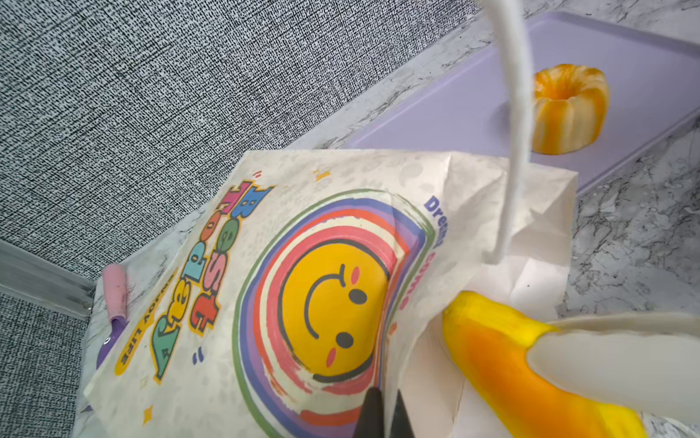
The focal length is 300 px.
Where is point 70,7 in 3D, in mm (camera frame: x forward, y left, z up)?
(383, 312, 222)

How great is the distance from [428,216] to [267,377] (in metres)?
0.091

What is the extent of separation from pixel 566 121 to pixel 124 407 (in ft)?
1.288

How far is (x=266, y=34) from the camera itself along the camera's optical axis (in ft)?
1.532

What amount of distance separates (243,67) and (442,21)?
36.4 centimetres

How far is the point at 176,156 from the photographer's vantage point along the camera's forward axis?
1.640 ft

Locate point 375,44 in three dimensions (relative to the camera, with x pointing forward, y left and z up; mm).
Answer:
(528, -48, 282)

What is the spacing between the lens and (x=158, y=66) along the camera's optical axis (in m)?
0.440

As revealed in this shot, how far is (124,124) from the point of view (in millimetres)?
457

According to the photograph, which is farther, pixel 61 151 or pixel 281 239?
pixel 61 151

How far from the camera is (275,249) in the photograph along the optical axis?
0.149 meters

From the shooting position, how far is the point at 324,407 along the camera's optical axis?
0.351ft

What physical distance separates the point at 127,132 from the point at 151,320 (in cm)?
37.5

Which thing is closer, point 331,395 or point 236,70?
point 331,395

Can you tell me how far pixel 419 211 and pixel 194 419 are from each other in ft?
0.428

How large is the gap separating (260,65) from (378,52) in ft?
0.663

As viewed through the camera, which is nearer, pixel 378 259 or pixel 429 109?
pixel 378 259

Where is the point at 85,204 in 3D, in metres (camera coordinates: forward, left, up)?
(0.487, 0.391, 0.018)

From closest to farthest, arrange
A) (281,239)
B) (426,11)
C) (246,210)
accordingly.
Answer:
(281,239) → (246,210) → (426,11)

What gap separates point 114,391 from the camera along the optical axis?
0.177m

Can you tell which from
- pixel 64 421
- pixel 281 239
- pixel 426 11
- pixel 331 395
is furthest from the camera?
pixel 426 11

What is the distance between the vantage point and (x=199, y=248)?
19.7 centimetres

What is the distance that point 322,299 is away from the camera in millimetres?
124
